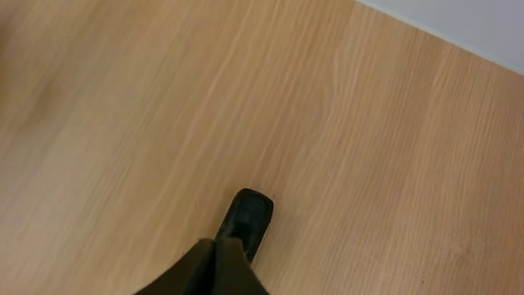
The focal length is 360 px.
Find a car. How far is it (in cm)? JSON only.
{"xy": [249, 218], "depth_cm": 29.0}
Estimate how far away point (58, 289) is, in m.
0.26
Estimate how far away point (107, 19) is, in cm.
35.0
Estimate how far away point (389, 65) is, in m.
0.40
